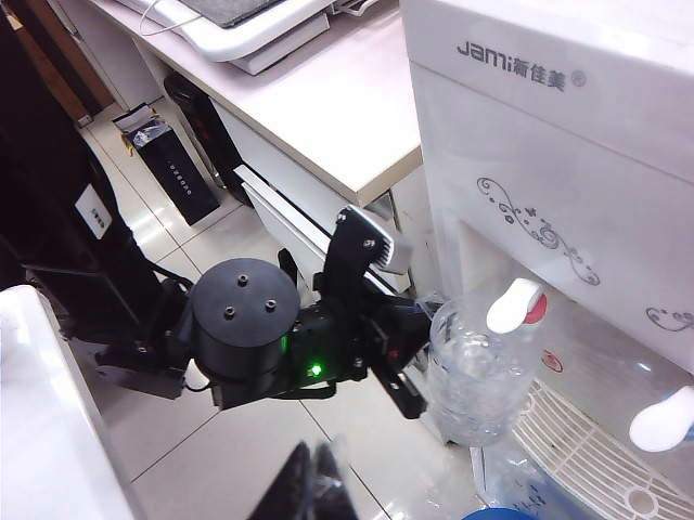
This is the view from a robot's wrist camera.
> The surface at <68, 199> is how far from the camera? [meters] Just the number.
0.253
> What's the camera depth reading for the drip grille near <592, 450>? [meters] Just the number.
0.440
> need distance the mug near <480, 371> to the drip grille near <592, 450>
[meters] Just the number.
0.198
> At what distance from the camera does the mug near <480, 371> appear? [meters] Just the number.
0.325
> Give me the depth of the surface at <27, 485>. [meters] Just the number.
0.370
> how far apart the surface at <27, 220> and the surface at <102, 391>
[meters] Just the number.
1.276
